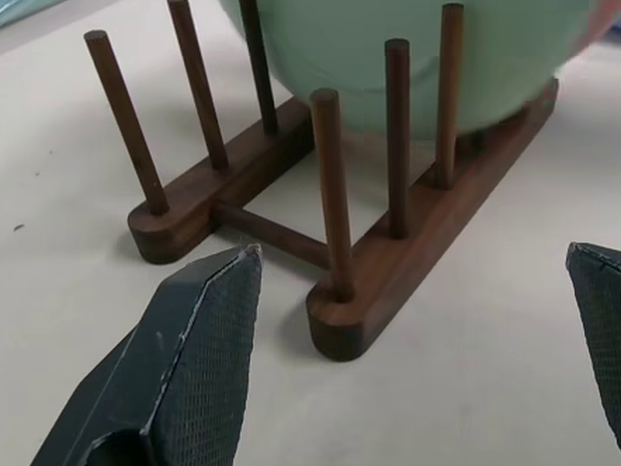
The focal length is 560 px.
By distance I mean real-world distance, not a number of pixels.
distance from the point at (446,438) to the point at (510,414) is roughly 21mm
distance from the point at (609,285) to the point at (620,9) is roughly 166mm
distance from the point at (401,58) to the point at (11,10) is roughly 416mm
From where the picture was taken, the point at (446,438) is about 156mm away.
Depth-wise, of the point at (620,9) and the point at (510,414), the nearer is the point at (510,414).
